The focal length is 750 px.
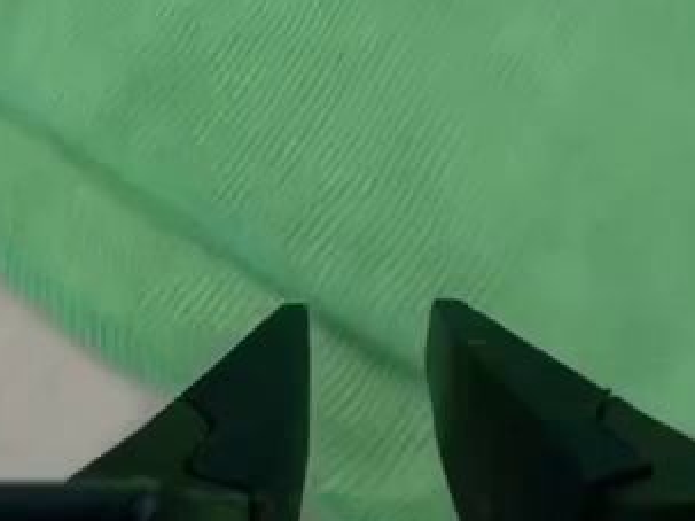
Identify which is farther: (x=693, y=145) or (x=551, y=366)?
(x=693, y=145)

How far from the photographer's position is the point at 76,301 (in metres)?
0.139

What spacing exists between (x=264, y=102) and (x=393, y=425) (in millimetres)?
67

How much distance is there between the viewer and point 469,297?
0.467 feet

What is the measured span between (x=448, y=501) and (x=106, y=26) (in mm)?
117

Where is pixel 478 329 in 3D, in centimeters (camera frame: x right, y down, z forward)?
(1.7, 0.9, 9.7)

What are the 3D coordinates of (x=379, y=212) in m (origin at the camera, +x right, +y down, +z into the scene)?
(0.006, -0.009, 0.143)

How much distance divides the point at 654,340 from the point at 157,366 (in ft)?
0.303

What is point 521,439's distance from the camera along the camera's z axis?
7.4 centimetres

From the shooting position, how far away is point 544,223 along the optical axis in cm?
14.6

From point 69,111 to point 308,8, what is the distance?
0.055 m

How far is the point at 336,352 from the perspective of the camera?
0.137 m

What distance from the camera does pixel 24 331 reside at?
13.7cm

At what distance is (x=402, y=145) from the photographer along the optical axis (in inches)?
5.79

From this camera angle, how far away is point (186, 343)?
5.45 inches

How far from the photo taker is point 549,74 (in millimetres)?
157

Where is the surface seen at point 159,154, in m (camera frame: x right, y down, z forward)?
(-0.038, -0.021, 0.145)

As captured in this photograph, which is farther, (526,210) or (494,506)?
(526,210)

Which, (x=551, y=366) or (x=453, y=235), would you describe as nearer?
(x=551, y=366)

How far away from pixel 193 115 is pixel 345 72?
0.106ft

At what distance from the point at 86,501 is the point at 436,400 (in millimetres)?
70
